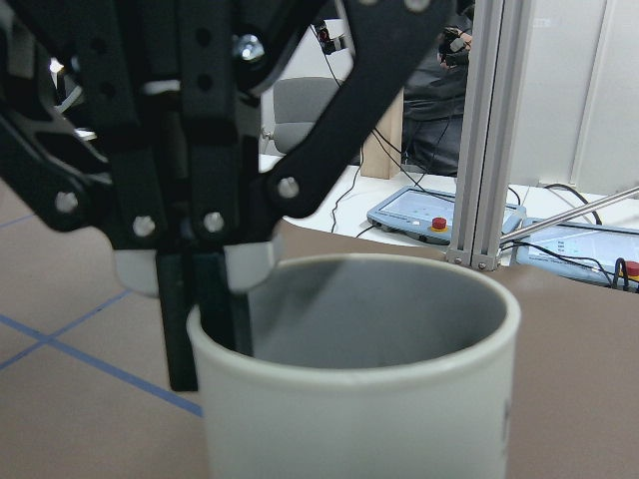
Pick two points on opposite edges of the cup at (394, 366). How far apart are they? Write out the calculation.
True span ≈ 7.2 cm
Edges: (197, 366), (512, 366)
Span in the image = 512 − 197 = 315 px
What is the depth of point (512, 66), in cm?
52.5
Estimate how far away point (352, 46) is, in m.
0.102
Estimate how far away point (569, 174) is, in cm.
229.6
